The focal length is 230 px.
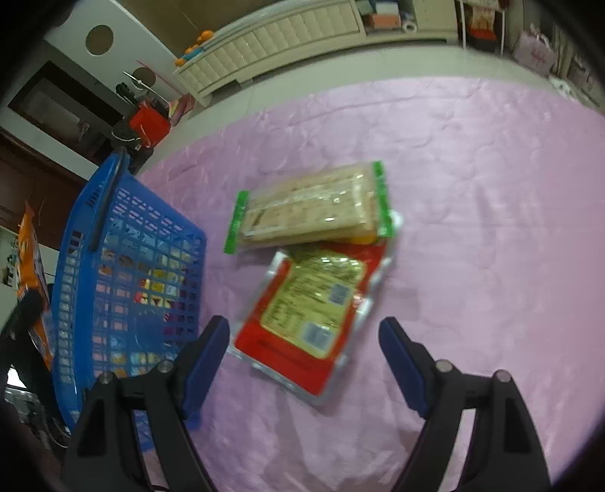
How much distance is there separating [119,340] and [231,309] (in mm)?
111

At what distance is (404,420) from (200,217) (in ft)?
0.968

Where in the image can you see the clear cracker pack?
[314,206]

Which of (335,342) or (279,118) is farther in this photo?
(279,118)

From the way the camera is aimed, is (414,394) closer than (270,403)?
Yes

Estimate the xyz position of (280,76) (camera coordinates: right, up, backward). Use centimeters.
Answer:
(-13.5, 105.1, -103.6)

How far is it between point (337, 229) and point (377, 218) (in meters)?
0.031

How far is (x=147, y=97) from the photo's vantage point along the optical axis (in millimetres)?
1150

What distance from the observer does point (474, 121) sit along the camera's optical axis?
163mm

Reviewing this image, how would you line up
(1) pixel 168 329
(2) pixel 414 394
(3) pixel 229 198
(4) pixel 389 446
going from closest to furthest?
(2) pixel 414 394 → (4) pixel 389 446 → (1) pixel 168 329 → (3) pixel 229 198

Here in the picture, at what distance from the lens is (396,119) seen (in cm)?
19.7

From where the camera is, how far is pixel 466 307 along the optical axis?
13.6 centimetres

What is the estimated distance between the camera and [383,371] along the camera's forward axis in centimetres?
14.7

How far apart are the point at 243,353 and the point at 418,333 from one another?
0.134 metres

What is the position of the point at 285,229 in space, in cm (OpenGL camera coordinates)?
(-1.4, 2.2, -18.1)

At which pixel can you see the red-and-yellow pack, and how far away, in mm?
[314, 307], 166 mm

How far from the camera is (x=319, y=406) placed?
0.508ft

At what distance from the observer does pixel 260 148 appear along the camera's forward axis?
25.4 centimetres

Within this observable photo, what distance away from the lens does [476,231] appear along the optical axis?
0.146 meters
